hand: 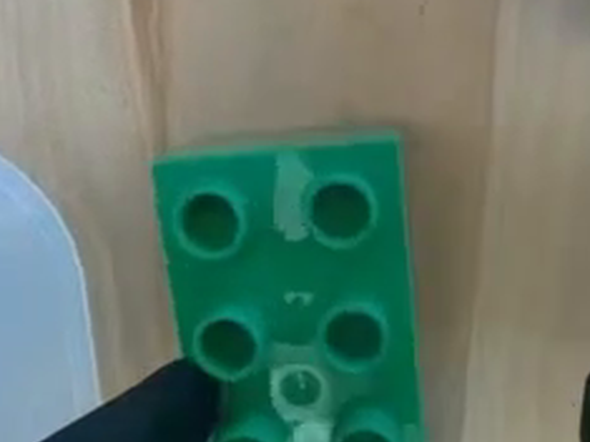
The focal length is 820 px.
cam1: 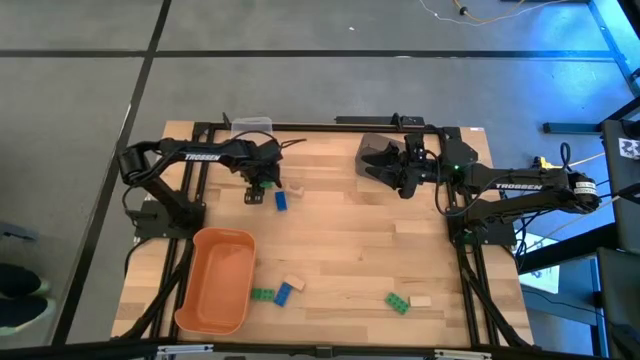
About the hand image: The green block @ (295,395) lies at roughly 10.7 centimeters from the camera.
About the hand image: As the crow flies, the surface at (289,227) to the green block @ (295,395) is 2.3 centimeters.
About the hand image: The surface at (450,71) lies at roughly 11.8 centimeters from the camera.
